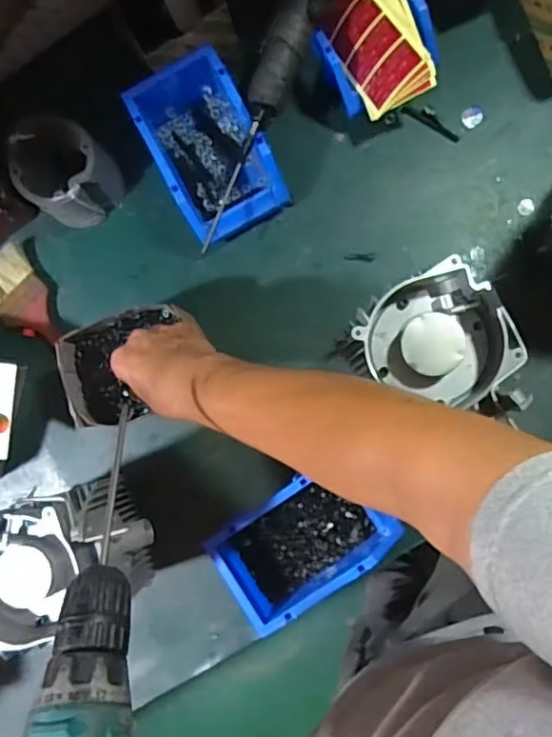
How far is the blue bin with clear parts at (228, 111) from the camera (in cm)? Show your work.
Opposite edges: (163, 68), (248, 227)
True span: about 20.6 cm
Span in the image = sqrt((248 - 163)^2 + (227 - 68)^2) = 180 px
Focal length: about 570 px
Distance = focal length * true span / span in the image = 570 * 20.6 / 180 = 65.2 cm
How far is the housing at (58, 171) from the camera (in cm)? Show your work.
Opposite edges: (13, 127), (109, 214)
True span: about 15.0 cm
Span in the image = sqrt((109 - 13)^2 + (214 - 127)^2) = 130 px
Distance = focal length * true span / span in the image = 570 * 15.0 / 130 = 65.8 cm
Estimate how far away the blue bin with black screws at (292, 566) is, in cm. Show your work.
Opposite edges: (245, 616), (396, 519)
True span: about 19.2 cm
Span in the image = sqrt((396 - 245)^2 + (616 - 519)^2) = 179 px
Distance = focal length * true span / span in the image = 570 * 19.2 / 179 = 61.1 cm
